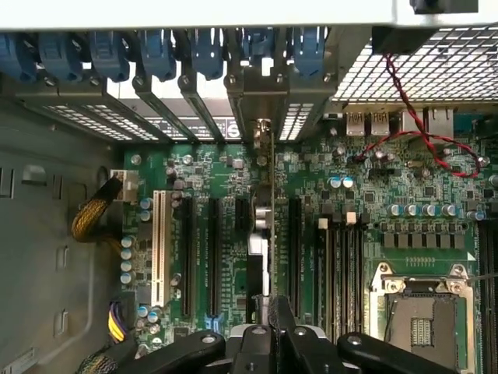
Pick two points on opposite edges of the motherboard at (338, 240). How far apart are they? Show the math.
Physical size ≈ 28.2 cm
Opposite edges: (124, 236), (492, 244)
Size in the image = √((492 - 124)² + (244 - 236)²) = 368 px
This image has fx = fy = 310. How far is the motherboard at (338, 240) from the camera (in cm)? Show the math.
Distance from the camera = focal length · physical size / size in the image = 310 · 28.2 / 368 = 23.8 cm
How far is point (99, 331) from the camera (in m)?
0.221
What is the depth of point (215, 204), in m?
0.233
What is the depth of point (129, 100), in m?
0.149
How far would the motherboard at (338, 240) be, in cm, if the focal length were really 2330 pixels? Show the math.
Distance from the camera = focal length · physical size / size in the image = 2330 · 28.2 / 368 = 178.5 cm
